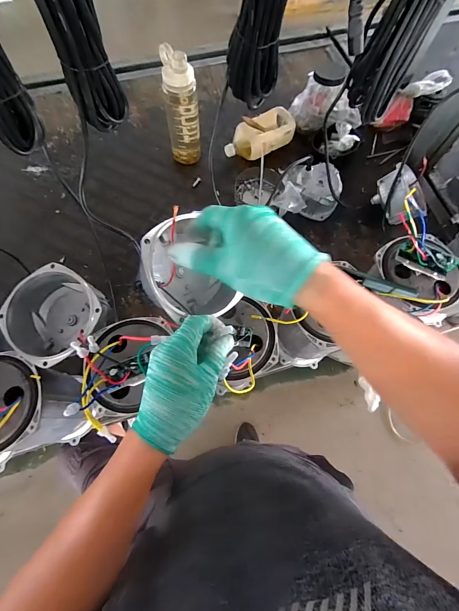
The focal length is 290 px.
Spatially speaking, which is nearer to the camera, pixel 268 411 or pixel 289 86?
pixel 289 86

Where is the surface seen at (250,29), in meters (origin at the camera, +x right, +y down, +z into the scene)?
(0.027, -0.357, 0.375)

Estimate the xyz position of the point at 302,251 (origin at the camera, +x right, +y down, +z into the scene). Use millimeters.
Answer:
(63, -46, 248)

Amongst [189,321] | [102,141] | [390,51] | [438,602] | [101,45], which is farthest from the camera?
[102,141]

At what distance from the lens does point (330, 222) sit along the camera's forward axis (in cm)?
79.5

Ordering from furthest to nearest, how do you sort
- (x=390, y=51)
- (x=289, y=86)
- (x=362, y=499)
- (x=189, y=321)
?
(x=362, y=499) → (x=289, y=86) → (x=390, y=51) → (x=189, y=321)

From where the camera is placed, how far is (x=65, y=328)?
1.566 feet

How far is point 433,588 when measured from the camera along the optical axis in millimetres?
190

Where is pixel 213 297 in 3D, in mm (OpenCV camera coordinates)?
(-24, -12, 444)

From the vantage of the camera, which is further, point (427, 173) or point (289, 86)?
point (289, 86)

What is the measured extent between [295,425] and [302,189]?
3.427ft

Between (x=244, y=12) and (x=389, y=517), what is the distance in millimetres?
1532

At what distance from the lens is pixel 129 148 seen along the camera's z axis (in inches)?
32.95

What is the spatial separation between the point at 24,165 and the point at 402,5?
3.029ft

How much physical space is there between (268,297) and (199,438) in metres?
1.212

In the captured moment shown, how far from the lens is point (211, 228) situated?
0.927ft

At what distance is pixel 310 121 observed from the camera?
0.828 meters

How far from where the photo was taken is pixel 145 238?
1.098ft

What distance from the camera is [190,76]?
643 millimetres

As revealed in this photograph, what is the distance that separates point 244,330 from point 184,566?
24.8cm

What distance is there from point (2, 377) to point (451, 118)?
107.1 centimetres

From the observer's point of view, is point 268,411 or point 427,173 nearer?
point 427,173

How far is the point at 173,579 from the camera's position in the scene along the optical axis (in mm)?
237
